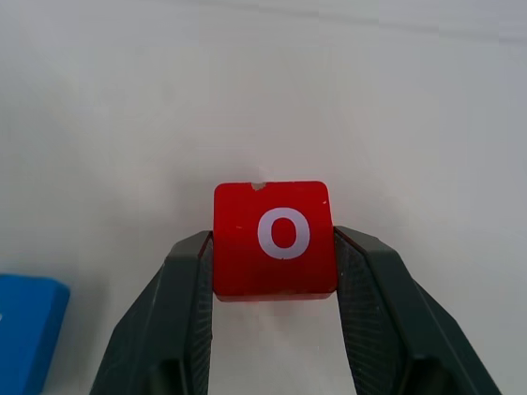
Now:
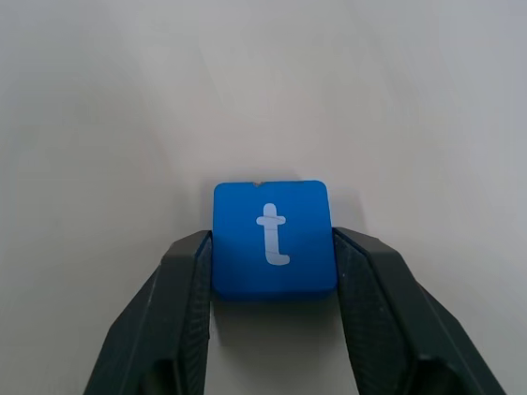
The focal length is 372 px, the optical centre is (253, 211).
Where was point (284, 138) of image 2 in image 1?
[118, 209]
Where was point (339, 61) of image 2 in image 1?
[172, 121]
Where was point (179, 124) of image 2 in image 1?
[13, 207]
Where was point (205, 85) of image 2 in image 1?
[40, 161]
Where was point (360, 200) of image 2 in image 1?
hidden
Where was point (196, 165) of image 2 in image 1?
[31, 248]
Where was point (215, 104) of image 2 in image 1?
[49, 180]
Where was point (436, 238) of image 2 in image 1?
hidden
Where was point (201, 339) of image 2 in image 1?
on the gripper
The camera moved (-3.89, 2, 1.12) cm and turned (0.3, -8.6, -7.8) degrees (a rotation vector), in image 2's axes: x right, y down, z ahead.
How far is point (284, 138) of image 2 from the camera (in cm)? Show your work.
Same point in image 1: (118, 209)
Lens distortion: small
Without the rotation = (118, 209) rotated by (-0.3, 8.6, 7.8) degrees = (180, 197)
Shift in x = 180 - 284 = -104 px
Pixels from centre = 180 - 253 = -73 px
Depth = (focal length · move right - pixels from centre · move ahead) / shift = (372 · (-3.89) - (-73) · 1.12) / (-104) = (-1447.08 - (-81.76)) / (-104) = -1365.32 / (-104) = 13.1 cm
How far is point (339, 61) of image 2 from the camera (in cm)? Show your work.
Same point in image 1: (172, 121)
Lens distortion: small
Without the rotation = (172, 121) rotated by (-0.3, 8.6, 7.8) degrees = (241, 118)
Shift in x = 241 - 339 = -98 px
Pixels from centre = 241 - 253 = -12 px
Depth = (focal length · move right - pixels from centre · move ahead) / shift = (372 · (-3.89) - (-12) · 1.12) / (-98) = (-1447.08 - (-13.44)) / (-98) = -1433.64 / (-98) = 14.6 cm
